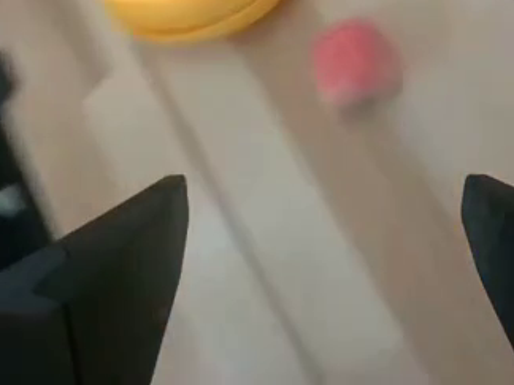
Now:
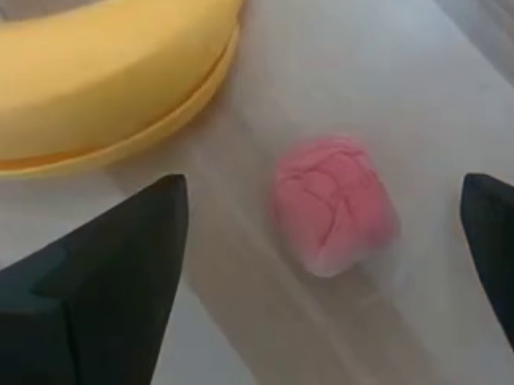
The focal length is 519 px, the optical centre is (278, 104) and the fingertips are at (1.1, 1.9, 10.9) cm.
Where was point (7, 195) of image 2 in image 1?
[178, 57]
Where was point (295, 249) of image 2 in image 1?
[321, 84]
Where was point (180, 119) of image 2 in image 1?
[261, 5]
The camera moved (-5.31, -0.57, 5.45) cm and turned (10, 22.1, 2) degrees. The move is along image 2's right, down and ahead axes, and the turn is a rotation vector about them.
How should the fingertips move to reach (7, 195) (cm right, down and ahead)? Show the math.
In image 1: (178, 57)
Lens distortion: small
With the camera's turn undone = (178, 57) rotated by (-10, -22.1, -2) degrees = (-60, 157)
Parallax in x = -60 - 7 = -67 px
Pixels from centre = -60 - 278 = -338 px
Depth = (focal length * move right - pixels from centre * move ahead) / parallax = (519 * (-5.31) - (-338) * 5.45) / (-67) = (-2755.89 - (-1842.1)) / (-67) = -913.79 / (-67) = 13.6 cm
Right of the camera = (x - centre x) * depth / focal length = (7 - 278) * 13.6 / 519 = -7.1 cm
Down from the camera = (y - centre y) * depth / focal length = (195 - 104) * 13.6 / 519 = 2.4 cm
Offset = (right, down, depth) - fingertips = (-7.1, 2.4, 13.6) - (1.1, 1.9, 10.9) = (-8.2, 0.5, 2.7) cm
If I closed now, would that point be between the fingertips? no
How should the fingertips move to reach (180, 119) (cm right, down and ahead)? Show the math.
In image 1: (261, 5)
Lens distortion: small
With the camera's turn undone = (261, 5) rotated by (-10, -22.1, -2) degrees = (47, 97)
Parallax in x = 47 - 180 = -133 px
Pixels from centre = 47 - 278 = -231 px
Depth = (focal length * move right - pixels from centre * move ahead) / parallax = (519 * (-5.31) - (-231) * 5.45) / (-133) = (-2755.89 - (-1258.95)) / (-133) = -1496.94 / (-133) = 11.3 cm
Right of the camera = (x - centre x) * depth / focal length = (180 - 278) * 11.3 / 519 = -2.1 cm
Down from the camera = (y - centre y) * depth / focal length = (119 - 104) * 11.3 / 519 = 0.3 cm
Offset = (right, down, depth) - fingertips = (-2.1, 0.3, 11.3) - (1.1, 1.9, 10.9) = (-3.2, -1.6, 0.4) cm
If I closed now, would that point be between the fingertips? maybe
